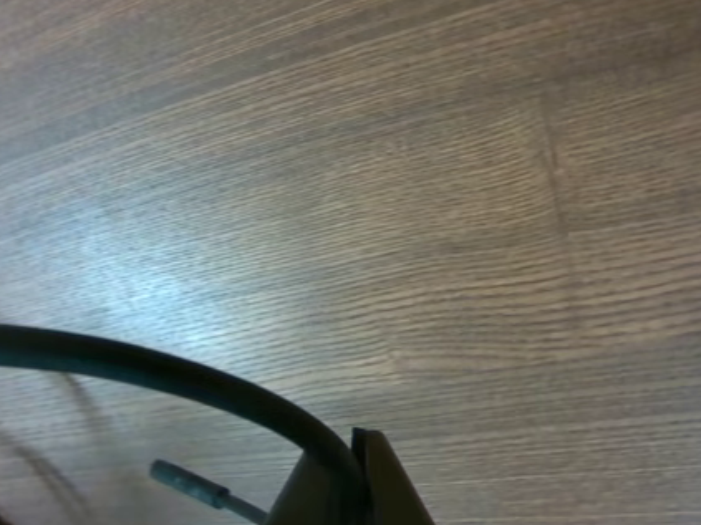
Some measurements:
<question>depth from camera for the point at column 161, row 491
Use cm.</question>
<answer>25.5 centimetres</answer>
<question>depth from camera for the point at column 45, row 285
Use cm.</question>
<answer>28.2 centimetres</answer>
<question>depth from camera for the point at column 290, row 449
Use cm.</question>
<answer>23.7 centimetres</answer>
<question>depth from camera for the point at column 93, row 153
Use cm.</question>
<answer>27.7 centimetres</answer>
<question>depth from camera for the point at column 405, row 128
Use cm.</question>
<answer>22.9 centimetres</answer>
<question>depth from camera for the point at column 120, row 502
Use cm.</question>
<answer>26.1 centimetres</answer>
